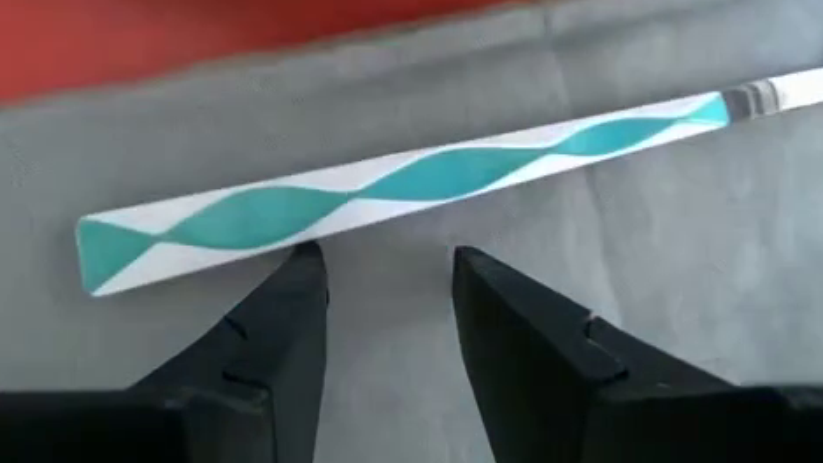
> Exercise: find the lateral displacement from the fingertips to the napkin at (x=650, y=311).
Right by 2.0in.
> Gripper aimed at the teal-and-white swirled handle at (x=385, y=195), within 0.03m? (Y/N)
Y.
